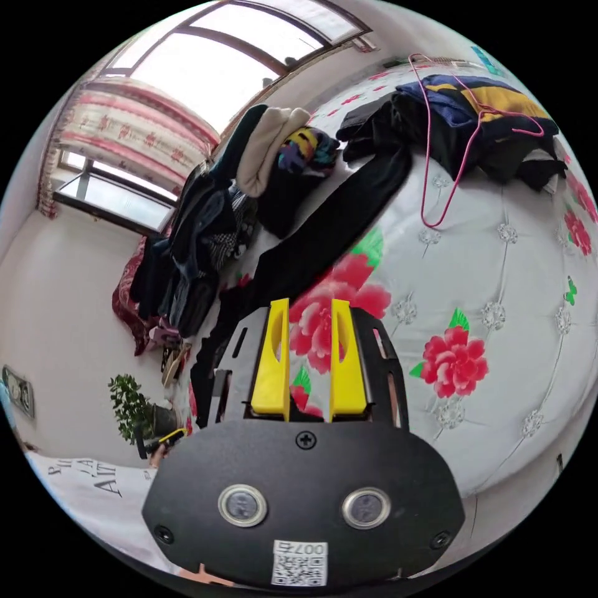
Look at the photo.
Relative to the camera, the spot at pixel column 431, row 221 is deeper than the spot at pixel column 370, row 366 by 12.1 cm.
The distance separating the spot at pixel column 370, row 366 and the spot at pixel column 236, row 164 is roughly 50.4 cm.
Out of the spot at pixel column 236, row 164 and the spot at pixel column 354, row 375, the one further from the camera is the spot at pixel column 236, row 164.
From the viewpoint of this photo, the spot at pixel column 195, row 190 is 38.2 cm away.
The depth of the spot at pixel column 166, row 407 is 91.2 cm.
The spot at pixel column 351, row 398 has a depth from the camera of 6.1 cm.
